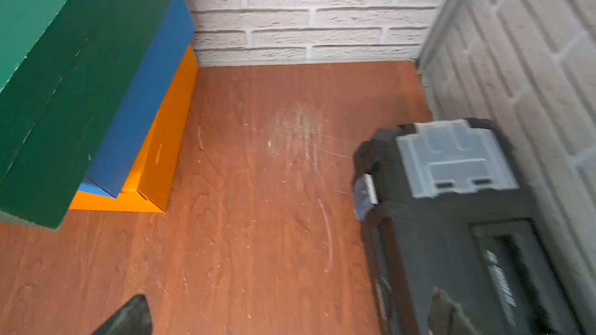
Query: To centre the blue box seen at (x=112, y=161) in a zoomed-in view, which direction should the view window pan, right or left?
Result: left
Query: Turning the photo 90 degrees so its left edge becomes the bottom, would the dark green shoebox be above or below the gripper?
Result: below
